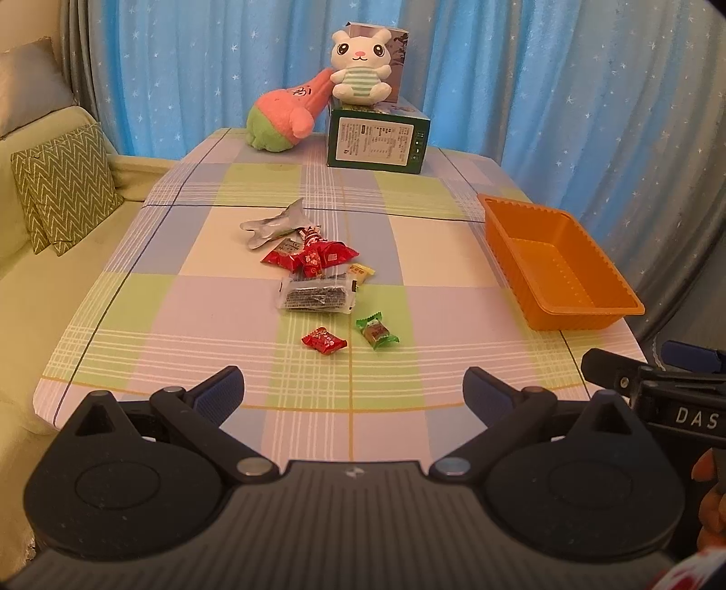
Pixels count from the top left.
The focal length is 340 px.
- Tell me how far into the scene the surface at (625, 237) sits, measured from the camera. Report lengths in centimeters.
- roughly 95.4cm
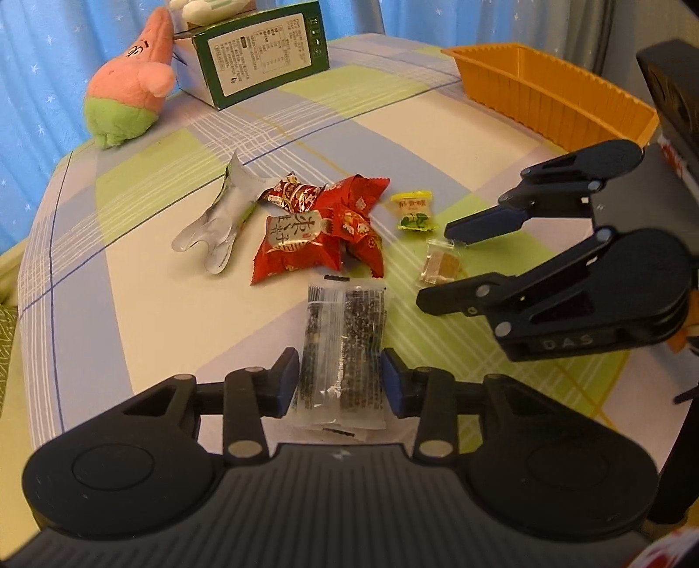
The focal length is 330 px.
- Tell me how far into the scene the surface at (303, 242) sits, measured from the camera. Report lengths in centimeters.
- roughly 19.2cm
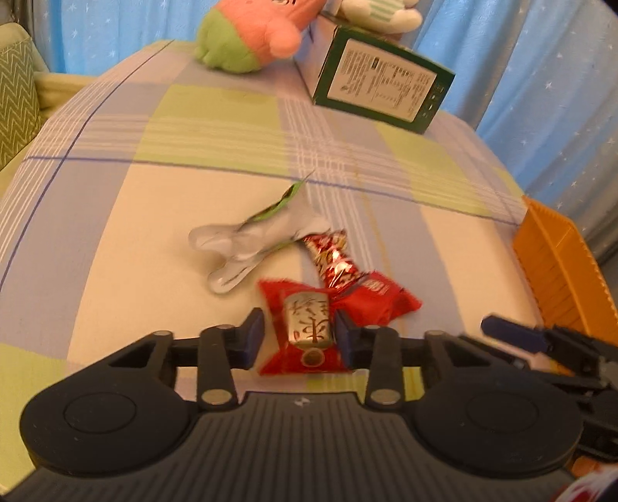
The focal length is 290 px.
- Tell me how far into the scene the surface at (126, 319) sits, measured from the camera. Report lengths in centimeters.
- roughly 14.6cm
